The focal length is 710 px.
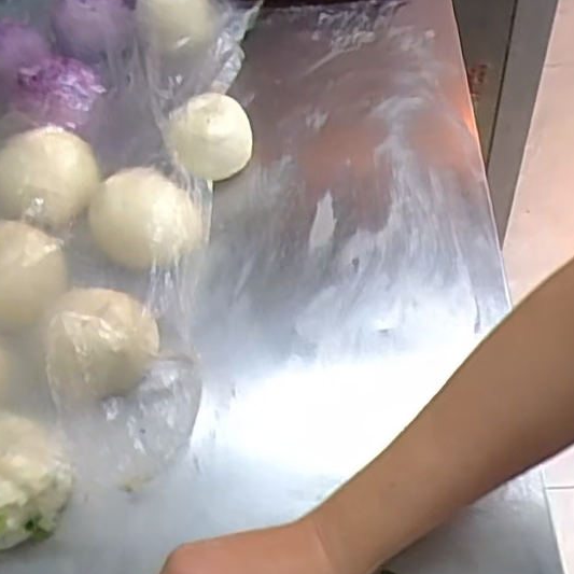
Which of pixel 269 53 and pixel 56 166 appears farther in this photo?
pixel 269 53

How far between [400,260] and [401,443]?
7.29 inches

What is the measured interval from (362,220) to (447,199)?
6.9cm

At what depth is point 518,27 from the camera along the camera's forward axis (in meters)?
0.990

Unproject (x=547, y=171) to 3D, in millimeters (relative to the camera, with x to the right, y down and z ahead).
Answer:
(613, -272, 1637)

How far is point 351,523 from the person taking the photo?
351mm

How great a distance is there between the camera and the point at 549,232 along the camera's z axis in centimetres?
163.3

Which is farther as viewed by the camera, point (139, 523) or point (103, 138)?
point (103, 138)

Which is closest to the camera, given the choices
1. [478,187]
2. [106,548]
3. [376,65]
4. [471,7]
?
[106,548]

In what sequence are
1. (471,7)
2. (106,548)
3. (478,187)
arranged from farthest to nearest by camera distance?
(471,7) > (478,187) > (106,548)

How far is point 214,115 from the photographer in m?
0.577

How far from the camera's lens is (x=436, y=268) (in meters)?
0.517

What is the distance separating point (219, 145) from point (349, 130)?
0.116m

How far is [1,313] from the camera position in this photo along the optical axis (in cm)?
48.1

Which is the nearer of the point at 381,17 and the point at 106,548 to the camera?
the point at 106,548

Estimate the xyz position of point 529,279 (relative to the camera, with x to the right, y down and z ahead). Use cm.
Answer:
(55.5, -1.8, 158.9)

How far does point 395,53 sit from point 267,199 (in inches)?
8.57

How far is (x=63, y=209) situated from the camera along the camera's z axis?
0.560 meters

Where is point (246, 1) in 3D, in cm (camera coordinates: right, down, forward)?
(-4.2, -29.7, 75.5)

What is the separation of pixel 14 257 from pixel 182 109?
0.181m

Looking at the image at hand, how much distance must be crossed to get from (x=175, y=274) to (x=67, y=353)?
10.2cm

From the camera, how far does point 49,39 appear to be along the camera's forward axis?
0.676 metres

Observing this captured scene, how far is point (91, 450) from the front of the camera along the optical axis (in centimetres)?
41.1
